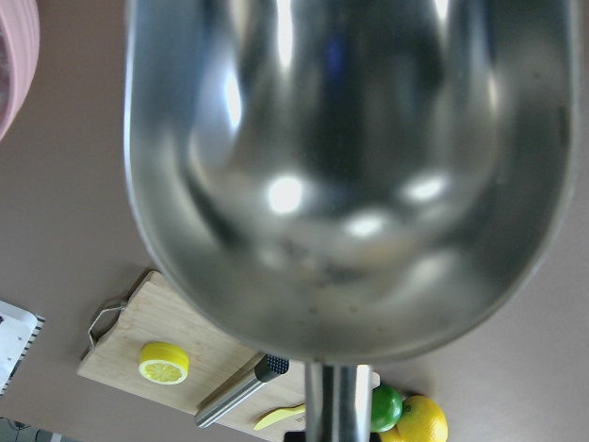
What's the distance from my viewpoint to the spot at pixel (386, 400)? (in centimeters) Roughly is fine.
56 centimeters
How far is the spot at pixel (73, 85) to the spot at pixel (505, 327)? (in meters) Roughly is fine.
0.50 meters
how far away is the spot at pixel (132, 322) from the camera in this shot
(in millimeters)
502 millimeters
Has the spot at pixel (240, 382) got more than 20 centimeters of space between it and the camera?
yep
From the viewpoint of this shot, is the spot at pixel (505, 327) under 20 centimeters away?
nope
